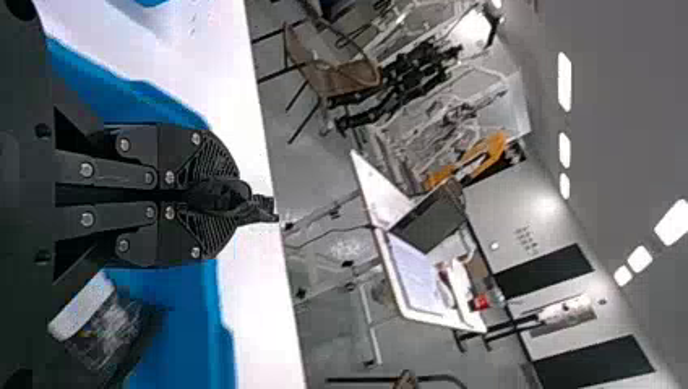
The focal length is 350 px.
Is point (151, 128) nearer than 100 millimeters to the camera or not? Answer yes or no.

No

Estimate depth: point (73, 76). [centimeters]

That's 26.2 centimeters.

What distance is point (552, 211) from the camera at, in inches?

The camera is 306.8 inches from point (552, 211).

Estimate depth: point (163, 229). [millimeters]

Point (163, 229) sits about 137 millimeters away.

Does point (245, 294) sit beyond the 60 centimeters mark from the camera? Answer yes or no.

No

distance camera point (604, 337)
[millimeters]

About 7442 millimeters from the camera.

